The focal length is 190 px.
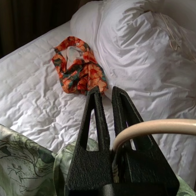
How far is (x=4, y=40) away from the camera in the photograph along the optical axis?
1.680 meters

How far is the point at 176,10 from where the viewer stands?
1204 mm

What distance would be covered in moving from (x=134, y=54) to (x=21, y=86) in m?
0.592

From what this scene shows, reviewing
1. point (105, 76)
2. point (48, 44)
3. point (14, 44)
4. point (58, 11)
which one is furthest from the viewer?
point (58, 11)

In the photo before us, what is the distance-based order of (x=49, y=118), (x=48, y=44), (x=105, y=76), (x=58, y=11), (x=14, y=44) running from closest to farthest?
(x=49, y=118)
(x=105, y=76)
(x=48, y=44)
(x=14, y=44)
(x=58, y=11)

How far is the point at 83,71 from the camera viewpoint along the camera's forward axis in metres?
0.985

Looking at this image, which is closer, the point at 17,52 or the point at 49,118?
the point at 49,118

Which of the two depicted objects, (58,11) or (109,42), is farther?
(58,11)

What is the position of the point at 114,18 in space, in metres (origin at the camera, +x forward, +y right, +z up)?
(0.987, 0.087, 0.414)

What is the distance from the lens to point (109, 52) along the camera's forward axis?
101.5cm

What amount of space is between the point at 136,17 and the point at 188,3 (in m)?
0.461

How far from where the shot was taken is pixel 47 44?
1.189 m

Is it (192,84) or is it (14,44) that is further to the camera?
(14,44)

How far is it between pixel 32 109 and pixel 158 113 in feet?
2.055

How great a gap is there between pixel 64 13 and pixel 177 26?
1.332m

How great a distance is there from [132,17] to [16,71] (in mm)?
663

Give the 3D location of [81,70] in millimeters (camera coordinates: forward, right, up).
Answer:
(983, -86, 142)

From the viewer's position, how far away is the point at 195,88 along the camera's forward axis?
102.1cm

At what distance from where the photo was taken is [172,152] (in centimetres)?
95.4

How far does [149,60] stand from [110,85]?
0.777ft

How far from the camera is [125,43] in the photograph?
95.1 cm

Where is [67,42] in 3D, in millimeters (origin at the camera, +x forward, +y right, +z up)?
(1156, -191, 344)

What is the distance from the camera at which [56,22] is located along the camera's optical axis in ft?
6.984
